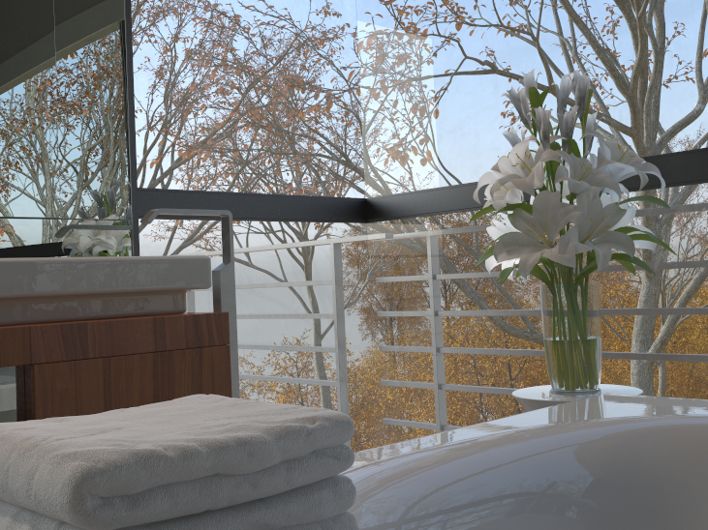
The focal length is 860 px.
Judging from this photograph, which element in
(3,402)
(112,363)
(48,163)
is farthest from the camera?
(48,163)

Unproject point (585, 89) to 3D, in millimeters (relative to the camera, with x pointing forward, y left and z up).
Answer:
(1986, -539, 409)

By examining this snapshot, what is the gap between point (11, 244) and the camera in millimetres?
2290

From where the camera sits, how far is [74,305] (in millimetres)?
2029

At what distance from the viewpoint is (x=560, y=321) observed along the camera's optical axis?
2.02m

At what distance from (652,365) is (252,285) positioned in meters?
8.39

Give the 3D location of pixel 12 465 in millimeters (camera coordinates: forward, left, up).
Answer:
(799, 315, -185)

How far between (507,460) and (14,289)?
45.1 inches

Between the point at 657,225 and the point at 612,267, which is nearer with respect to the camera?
the point at 612,267

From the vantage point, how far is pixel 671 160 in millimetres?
2346

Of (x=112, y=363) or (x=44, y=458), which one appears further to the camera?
(x=112, y=363)

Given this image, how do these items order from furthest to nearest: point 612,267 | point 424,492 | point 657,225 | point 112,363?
point 657,225 → point 612,267 → point 112,363 → point 424,492

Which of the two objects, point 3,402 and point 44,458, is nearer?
point 44,458

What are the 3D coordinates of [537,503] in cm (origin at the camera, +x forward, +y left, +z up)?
(132, -28, -36)

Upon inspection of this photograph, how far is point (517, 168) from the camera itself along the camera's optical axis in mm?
2036

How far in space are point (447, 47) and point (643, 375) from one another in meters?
10.4

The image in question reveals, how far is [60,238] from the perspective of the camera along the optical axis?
2384 mm

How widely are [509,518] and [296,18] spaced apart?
16.5 feet

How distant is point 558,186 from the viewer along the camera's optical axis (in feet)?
7.03

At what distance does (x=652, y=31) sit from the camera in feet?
44.0

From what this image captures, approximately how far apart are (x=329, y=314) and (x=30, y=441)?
7.74 metres

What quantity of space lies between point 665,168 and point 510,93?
0.55 meters

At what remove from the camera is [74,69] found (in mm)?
2430
